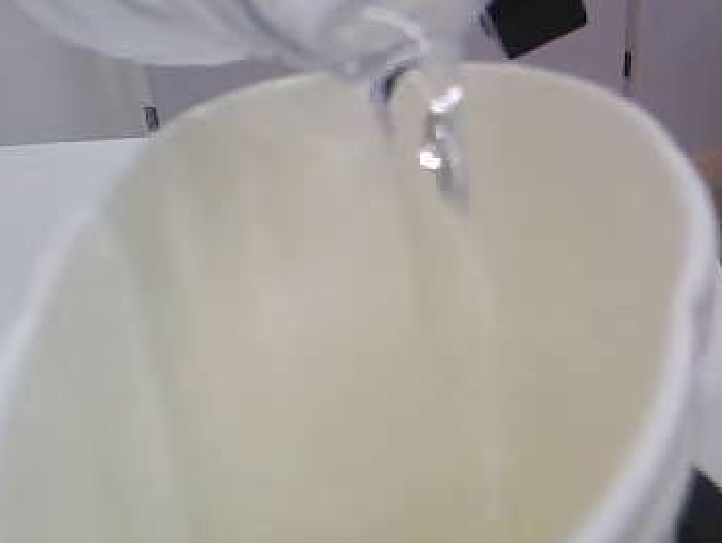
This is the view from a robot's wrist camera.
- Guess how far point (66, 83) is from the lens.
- 128 centimetres
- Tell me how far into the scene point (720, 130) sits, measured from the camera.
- 179 centimetres
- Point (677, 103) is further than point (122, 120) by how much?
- 26 centimetres
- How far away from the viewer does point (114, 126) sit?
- 144 centimetres
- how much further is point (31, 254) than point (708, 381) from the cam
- 11 centimetres
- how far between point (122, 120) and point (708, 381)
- 126 centimetres
